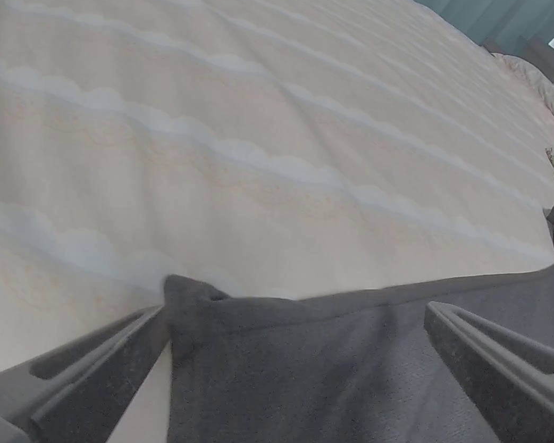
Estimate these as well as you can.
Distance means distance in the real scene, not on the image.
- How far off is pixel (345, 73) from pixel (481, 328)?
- 236 mm
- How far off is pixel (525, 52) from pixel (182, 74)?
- 1946 mm
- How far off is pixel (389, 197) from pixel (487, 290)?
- 99 mm
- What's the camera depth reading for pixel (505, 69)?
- 811 mm
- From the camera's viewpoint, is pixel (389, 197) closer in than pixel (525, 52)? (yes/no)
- Yes
